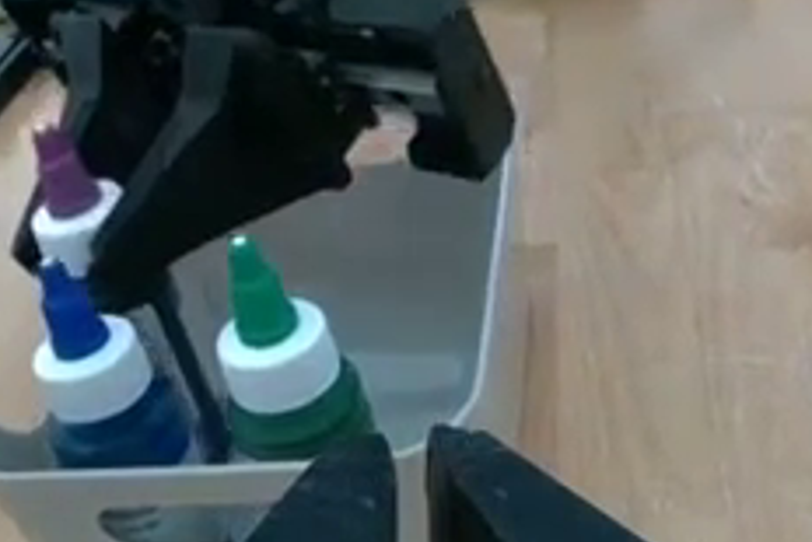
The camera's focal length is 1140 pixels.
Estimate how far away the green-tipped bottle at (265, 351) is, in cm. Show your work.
Actual span: about 2.6 cm
Opposite edges: (222, 366), (328, 330)
Span in the image = sqrt((328 - 222)^2 + (366 - 330)^2) = 112 px
Depth = focal length * actual span / span in the image = 1140 * 2.6 / 112 = 26.5 cm
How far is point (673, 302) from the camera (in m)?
0.408
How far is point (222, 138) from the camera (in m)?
0.306
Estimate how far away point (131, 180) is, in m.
0.306
